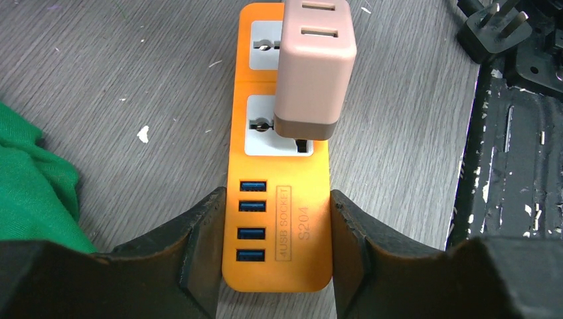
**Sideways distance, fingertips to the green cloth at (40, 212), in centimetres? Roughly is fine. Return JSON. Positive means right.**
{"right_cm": -10}

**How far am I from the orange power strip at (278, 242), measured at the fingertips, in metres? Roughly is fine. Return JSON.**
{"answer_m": 0.03}

